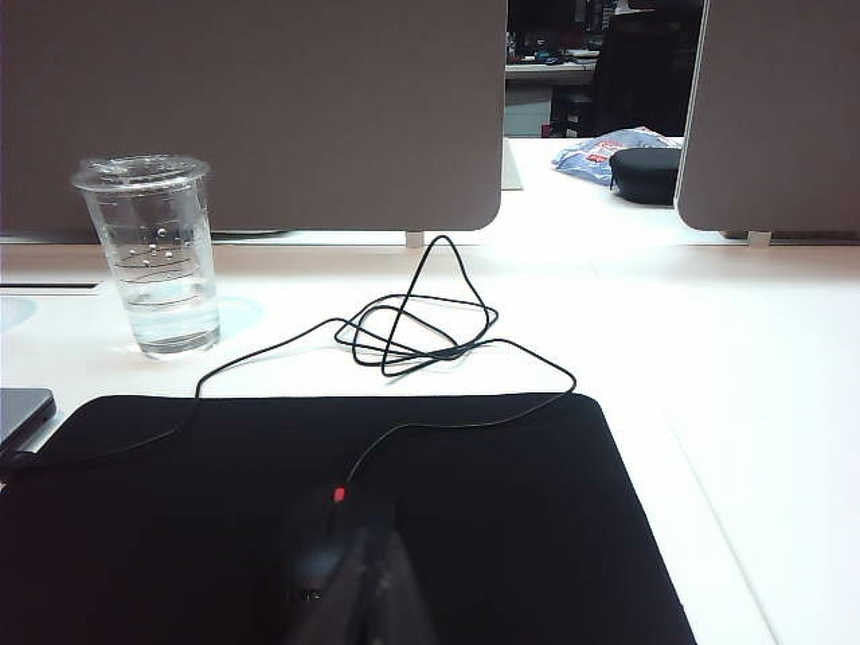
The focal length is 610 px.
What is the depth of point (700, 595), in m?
0.284
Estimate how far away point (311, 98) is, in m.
0.663
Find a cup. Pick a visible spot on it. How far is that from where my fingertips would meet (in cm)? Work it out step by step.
Where the fingertips would meet: at (380, 558), depth: about 9.6 cm
Cup: at (144, 200), depth: about 43.2 cm
Forward = object depth - fingertip depth = 43.2 - 9.6 = 33.6 cm
Right of the fingertips: about -19.7 cm
Down from the fingertips: about -12.1 cm
Distance = sqrt(forward^2 + right^2 + down^2) = sqrt(33.6^2 + (-19.7)^2 + (-12.1)^2) = 40.8 cm
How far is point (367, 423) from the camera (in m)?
0.403
